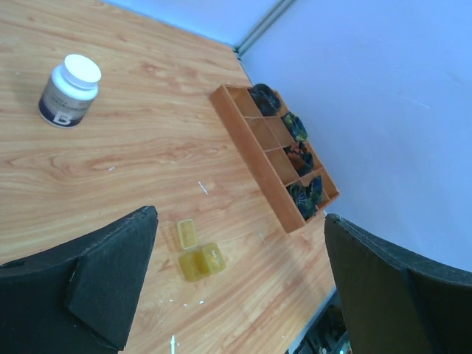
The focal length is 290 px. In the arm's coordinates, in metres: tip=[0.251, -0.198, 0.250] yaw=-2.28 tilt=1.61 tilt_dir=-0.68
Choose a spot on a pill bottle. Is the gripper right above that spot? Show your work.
Pill bottle: pixel (71, 90)
Going straight down, the gripper lands at: (81, 318)
Gap right in the image ≈ -0.118 m
Gap up in the image ≈ 0.202 m
Image right, in the arm's axes = (cos(yaw), sin(yaw)) = (cos(-2.28), sin(-2.28)) = (-0.651, -0.759)
Image up, in the arm's axes = (-sin(yaw), cos(yaw)) = (0.759, -0.651)
Move = gap right * image right + gap up * image up = -0.118 * (-0.651, -0.759) + 0.202 * (0.759, -0.651) = (0.230, -0.042) m
New position = tip + move = (0.251, -0.198) + (0.230, -0.042) = (0.481, -0.240) m
Length of the move = sqrt(0.230^2 + (-0.042)^2) = 0.234 m
Lined up (within 0.02 m)? 0.234 >= 0.02, so no
